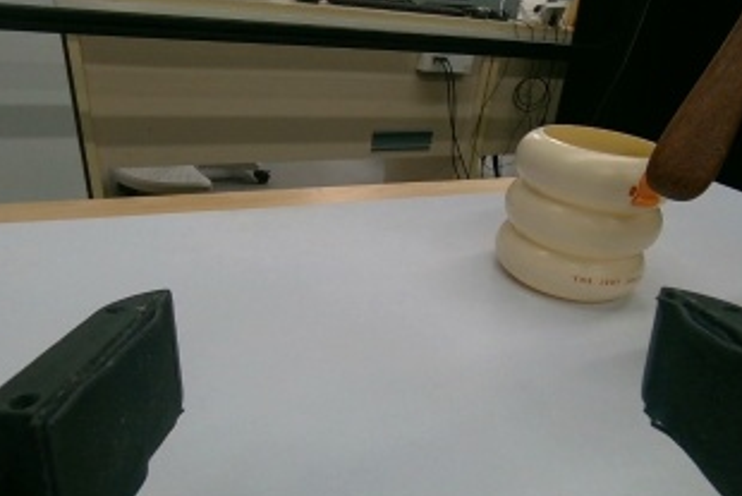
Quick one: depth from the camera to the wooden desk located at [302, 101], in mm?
About 1456mm.

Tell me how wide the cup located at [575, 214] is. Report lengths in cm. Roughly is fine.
About 10cm.

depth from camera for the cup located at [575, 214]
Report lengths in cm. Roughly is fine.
About 32cm.

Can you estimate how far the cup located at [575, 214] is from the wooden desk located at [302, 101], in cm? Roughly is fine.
About 126cm.

